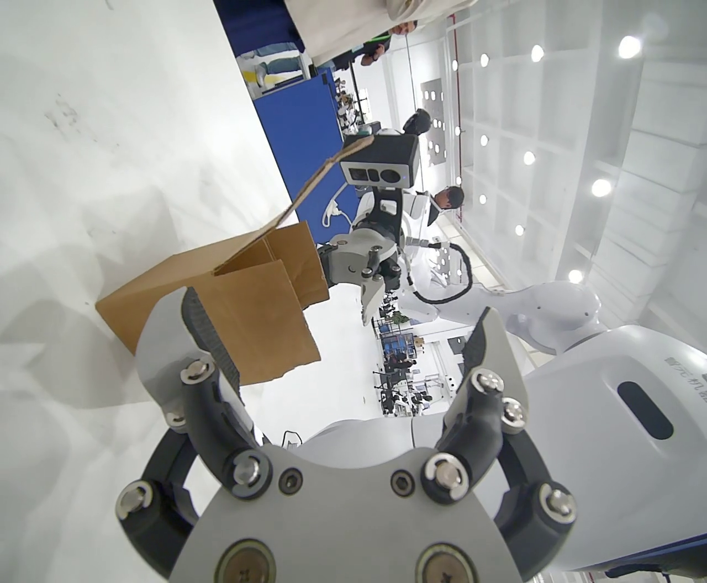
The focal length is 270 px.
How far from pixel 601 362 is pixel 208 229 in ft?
1.613

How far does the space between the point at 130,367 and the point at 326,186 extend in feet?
3.406

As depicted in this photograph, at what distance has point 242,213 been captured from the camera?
347 millimetres

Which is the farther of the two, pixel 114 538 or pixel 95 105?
pixel 95 105

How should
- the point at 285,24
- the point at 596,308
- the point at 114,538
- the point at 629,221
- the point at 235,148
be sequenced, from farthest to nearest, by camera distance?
the point at 629,221
the point at 285,24
the point at 596,308
the point at 235,148
the point at 114,538

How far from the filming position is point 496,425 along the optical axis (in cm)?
6.9

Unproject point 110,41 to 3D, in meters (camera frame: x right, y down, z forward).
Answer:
(-0.184, -0.203, 0.182)

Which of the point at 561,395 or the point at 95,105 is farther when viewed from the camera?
the point at 561,395

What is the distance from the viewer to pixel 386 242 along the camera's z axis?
28.0 cm

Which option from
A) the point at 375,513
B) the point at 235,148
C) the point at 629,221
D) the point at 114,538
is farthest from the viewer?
the point at 629,221

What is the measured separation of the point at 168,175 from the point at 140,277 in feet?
0.361

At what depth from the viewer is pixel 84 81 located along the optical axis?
158 millimetres

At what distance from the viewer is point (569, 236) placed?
4.048 metres

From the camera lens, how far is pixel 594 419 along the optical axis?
285 millimetres

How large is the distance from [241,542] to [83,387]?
142 mm

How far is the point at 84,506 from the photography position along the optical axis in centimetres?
11.5

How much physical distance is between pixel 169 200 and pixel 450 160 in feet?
23.359

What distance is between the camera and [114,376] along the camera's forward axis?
0.484ft

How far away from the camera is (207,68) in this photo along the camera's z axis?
326 millimetres

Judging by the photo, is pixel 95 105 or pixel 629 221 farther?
pixel 629 221

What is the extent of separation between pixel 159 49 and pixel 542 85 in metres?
5.488

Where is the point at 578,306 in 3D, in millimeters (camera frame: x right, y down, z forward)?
(402, 14, 435)

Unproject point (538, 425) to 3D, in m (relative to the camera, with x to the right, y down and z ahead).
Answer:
(0.246, 0.161, 0.322)
